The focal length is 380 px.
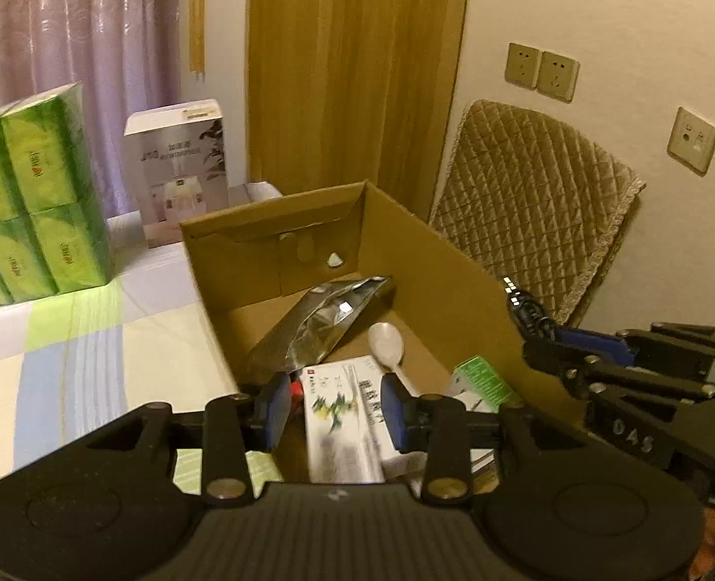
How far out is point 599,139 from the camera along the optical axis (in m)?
0.552

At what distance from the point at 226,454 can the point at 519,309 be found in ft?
0.599

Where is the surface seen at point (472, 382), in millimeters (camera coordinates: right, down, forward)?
(97, 77, 302)

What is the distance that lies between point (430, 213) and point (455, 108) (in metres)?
0.300

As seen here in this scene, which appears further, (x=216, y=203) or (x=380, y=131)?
(x=380, y=131)

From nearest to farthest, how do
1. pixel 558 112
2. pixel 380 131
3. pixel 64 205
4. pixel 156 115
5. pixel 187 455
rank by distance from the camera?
1. pixel 187 455
2. pixel 64 205
3. pixel 156 115
4. pixel 558 112
5. pixel 380 131

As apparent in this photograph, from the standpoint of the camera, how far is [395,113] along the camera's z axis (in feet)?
2.488

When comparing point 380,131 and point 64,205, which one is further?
point 380,131

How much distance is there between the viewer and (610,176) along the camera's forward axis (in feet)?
1.662

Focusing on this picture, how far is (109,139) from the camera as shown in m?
1.072

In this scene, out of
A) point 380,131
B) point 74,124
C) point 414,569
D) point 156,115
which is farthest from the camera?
point 380,131

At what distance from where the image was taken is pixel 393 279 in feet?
1.396

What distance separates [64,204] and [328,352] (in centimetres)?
35.4

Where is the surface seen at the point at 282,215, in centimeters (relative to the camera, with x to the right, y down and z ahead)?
(-7.6, -7.7, 37.6)

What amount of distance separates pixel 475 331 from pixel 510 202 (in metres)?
0.479

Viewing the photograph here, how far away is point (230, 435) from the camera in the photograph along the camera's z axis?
0.080m

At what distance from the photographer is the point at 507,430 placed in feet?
0.278

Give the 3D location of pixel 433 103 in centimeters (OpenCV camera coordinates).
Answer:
(18.0, -43.4, 79.5)

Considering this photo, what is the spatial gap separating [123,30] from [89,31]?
0.128 metres

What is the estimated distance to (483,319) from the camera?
31.6 centimetres

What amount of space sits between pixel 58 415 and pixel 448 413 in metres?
0.383

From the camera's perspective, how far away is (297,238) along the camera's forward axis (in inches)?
15.84

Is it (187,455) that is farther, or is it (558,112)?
(558,112)
